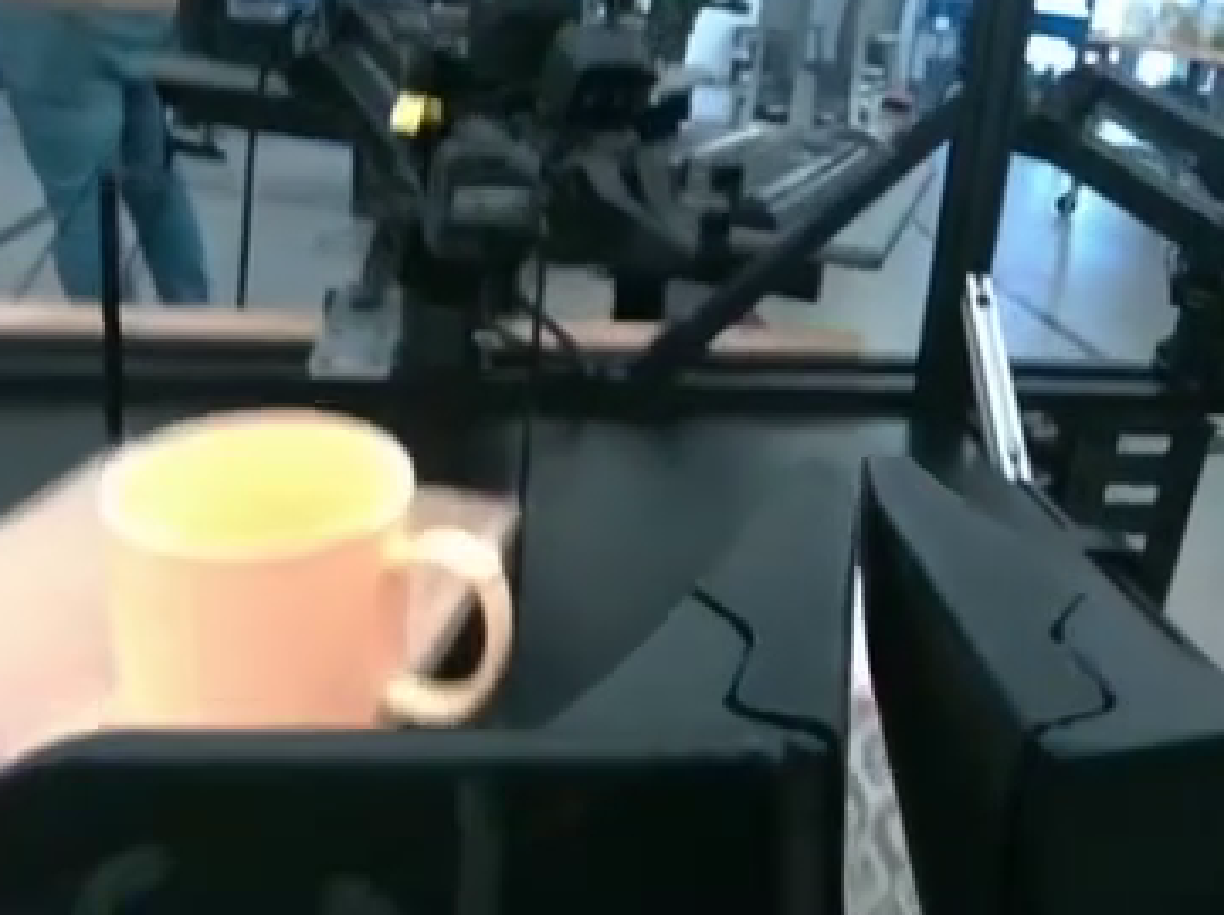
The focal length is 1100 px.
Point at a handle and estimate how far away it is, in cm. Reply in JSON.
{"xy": [428, 699], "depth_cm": 33.7}
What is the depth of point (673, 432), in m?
0.73
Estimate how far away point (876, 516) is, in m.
0.09
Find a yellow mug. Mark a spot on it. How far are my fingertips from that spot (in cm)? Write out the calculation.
Where the fingertips would meet: at (859, 512), depth ≈ 11.0 cm
Yellow mug: at (262, 482), depth ≈ 34.7 cm
Forward = object depth − fingertip depth = 34.7 − 11.0 = 23.7 cm
Right of the fingertips ≈ -16.7 cm
Down from the fingertips ≈ 3.2 cm
Straight-line distance = √(forward² + right² + down²) = √(23.7² + (-16.7)² + 3.2²) = 29.2 cm
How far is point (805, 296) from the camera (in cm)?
104.1
